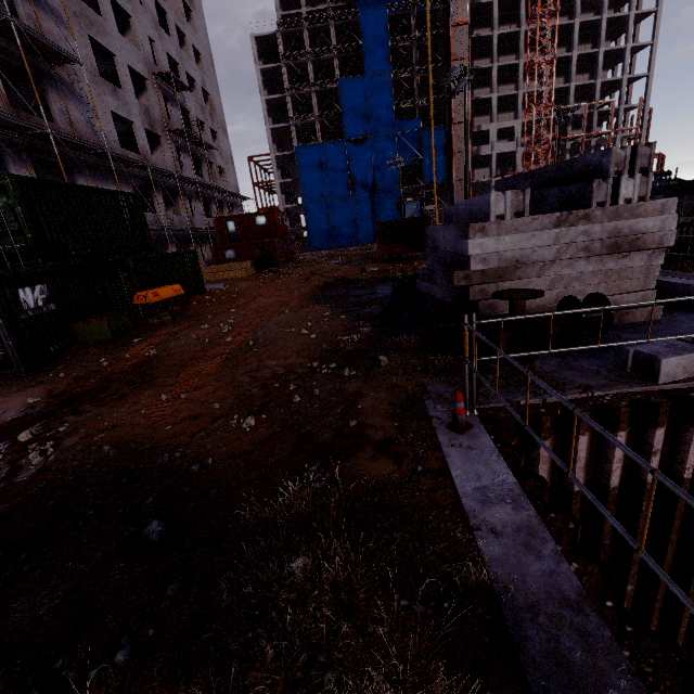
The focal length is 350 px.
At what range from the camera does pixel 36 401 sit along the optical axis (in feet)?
24.9

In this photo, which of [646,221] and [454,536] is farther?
[646,221]

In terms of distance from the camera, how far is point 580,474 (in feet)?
15.7

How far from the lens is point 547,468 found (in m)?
4.76

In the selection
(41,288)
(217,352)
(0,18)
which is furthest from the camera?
(0,18)

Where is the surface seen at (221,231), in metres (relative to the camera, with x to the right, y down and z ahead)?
(-11.92, -10.99, 33.03)

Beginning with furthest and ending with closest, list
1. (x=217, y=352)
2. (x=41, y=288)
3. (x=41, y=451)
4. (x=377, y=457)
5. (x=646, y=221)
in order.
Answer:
(x=41, y=288) → (x=217, y=352) → (x=646, y=221) → (x=41, y=451) → (x=377, y=457)

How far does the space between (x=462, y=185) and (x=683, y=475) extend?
2346 inches

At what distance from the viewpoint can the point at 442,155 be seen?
55.3 m

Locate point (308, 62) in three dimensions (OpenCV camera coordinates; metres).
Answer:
(-5.85, -43.27, 52.75)

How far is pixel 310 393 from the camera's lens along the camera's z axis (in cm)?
602

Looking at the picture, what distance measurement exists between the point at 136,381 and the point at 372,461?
629 centimetres

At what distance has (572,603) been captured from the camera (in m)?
2.35

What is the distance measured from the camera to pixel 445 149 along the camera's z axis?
2165 inches

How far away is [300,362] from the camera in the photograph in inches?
296

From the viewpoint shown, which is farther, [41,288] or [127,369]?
[41,288]

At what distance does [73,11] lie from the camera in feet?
65.9

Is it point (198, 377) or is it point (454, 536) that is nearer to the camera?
point (454, 536)

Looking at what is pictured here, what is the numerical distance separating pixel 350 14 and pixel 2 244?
61.7 meters

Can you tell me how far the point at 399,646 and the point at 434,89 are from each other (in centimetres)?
7232

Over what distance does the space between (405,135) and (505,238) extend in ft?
189

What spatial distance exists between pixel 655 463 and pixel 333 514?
15.0 ft

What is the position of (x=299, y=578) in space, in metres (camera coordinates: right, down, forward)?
(-0.33, 1.61, 2.41)
